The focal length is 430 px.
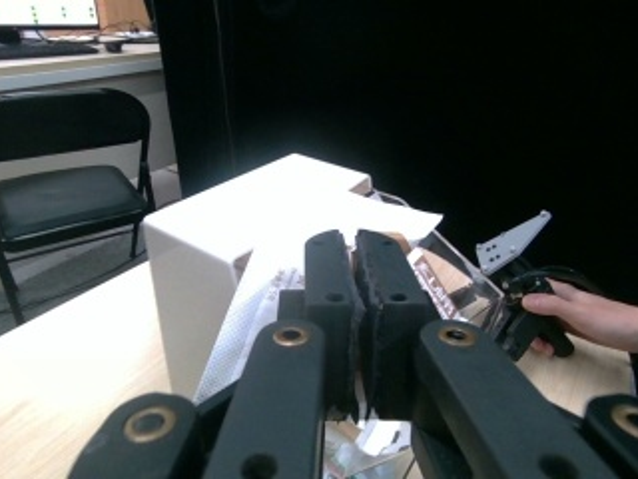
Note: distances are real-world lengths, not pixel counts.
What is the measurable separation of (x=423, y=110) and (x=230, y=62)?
0.764 m

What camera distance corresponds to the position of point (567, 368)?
1.684ft

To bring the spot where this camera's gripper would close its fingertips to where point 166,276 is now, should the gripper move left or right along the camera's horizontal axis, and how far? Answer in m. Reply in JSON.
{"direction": "left", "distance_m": 0.090}

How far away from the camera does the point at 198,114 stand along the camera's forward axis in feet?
5.216

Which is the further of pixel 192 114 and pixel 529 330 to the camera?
pixel 192 114

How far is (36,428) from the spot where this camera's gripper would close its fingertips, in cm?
41.3

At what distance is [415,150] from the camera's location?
4.174ft

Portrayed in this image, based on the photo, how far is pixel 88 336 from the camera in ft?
1.600

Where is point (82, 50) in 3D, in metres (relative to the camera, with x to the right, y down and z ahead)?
(-0.865, -0.690, 1.549)

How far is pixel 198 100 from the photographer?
156.2cm

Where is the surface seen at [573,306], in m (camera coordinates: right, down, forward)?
(0.259, 0.068, 0.446)

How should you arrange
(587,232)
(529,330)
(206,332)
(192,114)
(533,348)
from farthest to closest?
(192,114), (587,232), (533,348), (529,330), (206,332)

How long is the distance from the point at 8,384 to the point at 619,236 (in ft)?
3.954

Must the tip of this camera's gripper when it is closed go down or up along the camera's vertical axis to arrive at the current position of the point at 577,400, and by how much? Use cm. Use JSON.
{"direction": "down", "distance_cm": 16.7}

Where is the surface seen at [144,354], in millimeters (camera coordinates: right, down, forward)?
(-194, 127, 473)

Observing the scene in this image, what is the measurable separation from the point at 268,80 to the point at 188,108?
1.026ft

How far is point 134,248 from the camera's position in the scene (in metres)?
1.689

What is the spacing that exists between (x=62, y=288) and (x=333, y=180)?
5.106 ft

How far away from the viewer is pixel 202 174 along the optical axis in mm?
1716

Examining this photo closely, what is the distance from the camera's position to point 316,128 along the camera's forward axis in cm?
145.4

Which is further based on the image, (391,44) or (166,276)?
(391,44)

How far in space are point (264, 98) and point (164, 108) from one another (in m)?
0.469

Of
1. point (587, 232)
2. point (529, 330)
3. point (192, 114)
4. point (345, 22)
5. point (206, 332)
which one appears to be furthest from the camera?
point (192, 114)

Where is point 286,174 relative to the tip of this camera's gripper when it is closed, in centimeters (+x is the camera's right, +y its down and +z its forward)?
(-2.9, -5.1, 17.4)

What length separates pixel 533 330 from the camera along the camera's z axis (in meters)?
0.459

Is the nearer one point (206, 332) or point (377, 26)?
point (206, 332)

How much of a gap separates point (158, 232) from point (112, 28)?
2.188 metres
